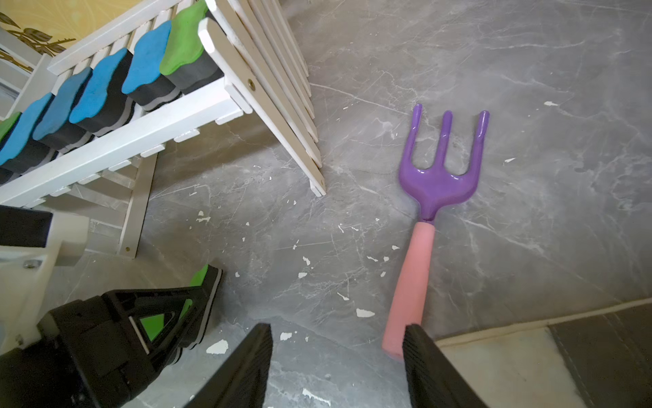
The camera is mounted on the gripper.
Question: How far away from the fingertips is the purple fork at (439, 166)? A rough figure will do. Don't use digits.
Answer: nineteen centimetres

